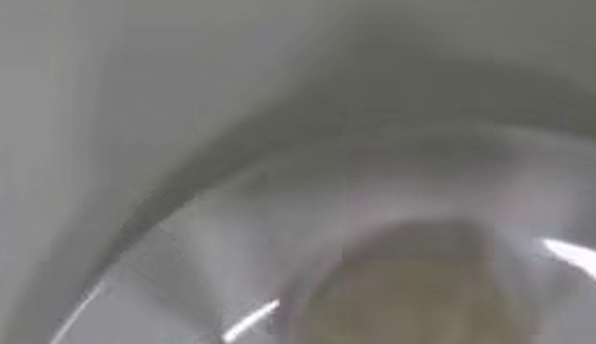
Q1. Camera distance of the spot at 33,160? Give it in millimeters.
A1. 260 millimeters

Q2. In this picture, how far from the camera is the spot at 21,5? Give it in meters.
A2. 0.261 meters

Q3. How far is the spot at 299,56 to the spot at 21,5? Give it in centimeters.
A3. 9.2 centimeters

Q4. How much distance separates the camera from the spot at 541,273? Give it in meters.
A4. 0.253 meters

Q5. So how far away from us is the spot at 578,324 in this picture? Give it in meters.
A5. 0.256 meters

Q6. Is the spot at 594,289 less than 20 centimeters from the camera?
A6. no

